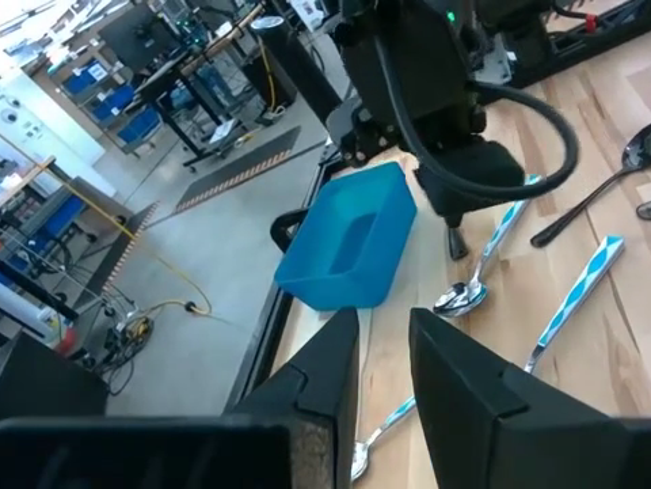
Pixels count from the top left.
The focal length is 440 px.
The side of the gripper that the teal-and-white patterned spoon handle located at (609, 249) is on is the right.
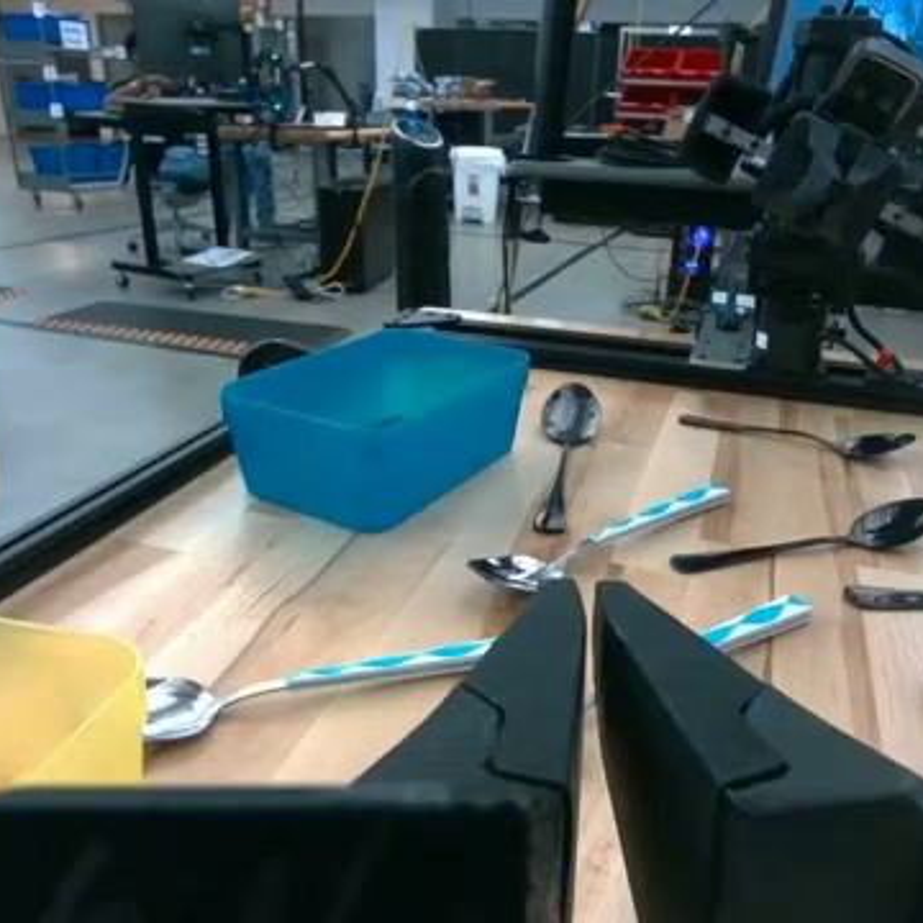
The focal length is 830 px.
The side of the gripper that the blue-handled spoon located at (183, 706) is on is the left.
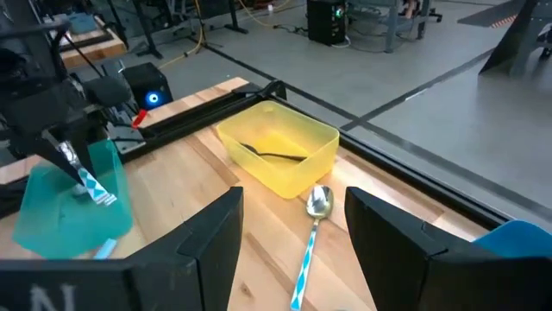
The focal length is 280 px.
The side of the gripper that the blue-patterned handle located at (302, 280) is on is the right.
